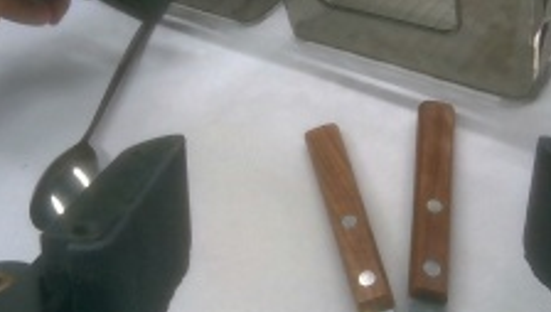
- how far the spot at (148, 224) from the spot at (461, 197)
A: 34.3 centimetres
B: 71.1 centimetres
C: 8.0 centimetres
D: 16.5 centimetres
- D: 16.5 centimetres
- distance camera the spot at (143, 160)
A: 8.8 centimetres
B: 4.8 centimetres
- A: 8.8 centimetres
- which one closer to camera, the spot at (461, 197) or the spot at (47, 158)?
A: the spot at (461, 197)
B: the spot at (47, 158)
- A: the spot at (461, 197)
